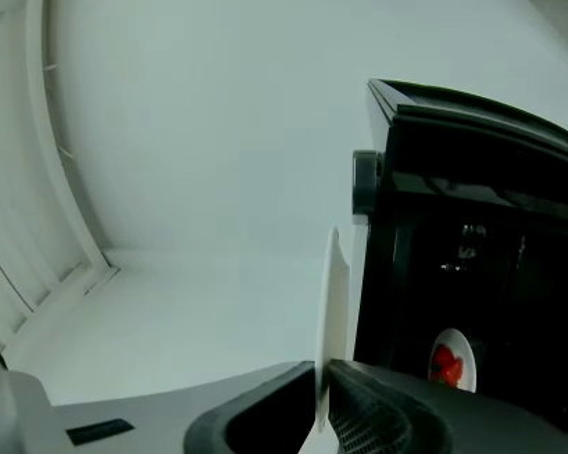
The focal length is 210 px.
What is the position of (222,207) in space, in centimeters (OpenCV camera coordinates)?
(-26.1, -8.5, 91.7)

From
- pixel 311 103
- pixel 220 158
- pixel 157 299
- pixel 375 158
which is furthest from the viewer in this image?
pixel 157 299

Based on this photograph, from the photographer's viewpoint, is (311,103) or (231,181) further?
(231,181)

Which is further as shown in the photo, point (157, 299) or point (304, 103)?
point (157, 299)

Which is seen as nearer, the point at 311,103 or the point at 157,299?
the point at 311,103

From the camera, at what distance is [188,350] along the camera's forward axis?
0.784 metres

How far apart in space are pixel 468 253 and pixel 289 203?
0.687m

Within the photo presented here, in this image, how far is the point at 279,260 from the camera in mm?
945

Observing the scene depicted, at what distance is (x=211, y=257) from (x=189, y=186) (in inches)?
14.17

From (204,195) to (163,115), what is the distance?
365 millimetres

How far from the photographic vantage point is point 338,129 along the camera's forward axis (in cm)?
63.9

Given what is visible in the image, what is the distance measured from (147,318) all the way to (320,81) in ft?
4.131

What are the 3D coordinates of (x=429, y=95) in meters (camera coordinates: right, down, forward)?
(0.253, -0.258, 0.306)

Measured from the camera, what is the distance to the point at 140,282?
48.34 inches

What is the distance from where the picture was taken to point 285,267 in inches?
37.52

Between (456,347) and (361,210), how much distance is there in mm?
265

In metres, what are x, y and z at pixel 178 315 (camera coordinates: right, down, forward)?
(-0.534, 0.415, 0.959)

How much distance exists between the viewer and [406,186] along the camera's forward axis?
10.4 centimetres

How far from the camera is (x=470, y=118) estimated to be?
0.238 feet

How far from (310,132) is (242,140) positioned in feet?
0.805

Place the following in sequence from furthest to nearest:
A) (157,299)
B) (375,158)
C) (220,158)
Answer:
1. (157,299)
2. (220,158)
3. (375,158)

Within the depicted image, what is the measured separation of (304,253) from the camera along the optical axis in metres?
0.892

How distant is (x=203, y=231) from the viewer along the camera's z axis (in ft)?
3.315
